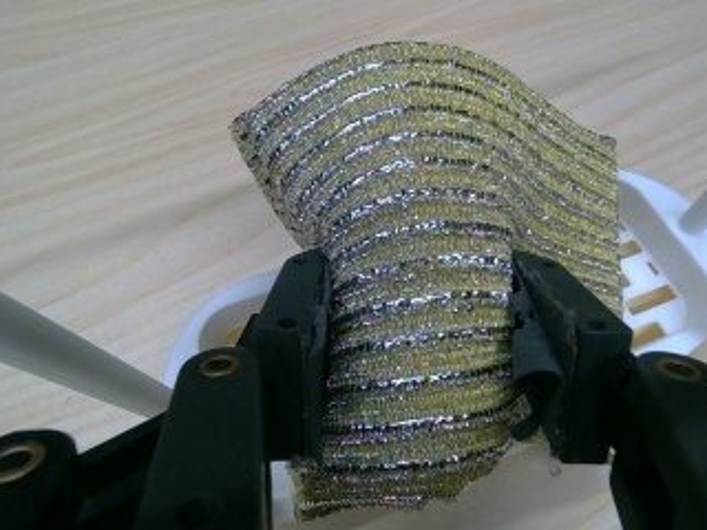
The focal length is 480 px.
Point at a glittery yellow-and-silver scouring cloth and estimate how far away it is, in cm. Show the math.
Location: (425, 171)
Endpoints: (407, 42), (480, 473)
Size in the image = sqrt((480 - 407)^2 + (473 - 42)^2) = 437 px
Actual size: about 8.2 cm
Depth = focal length * actual size / size in the image = 480 * 8.2 / 437 = 9.0 cm
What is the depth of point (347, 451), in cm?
8.2
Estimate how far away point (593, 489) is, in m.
0.137
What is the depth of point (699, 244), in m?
0.143
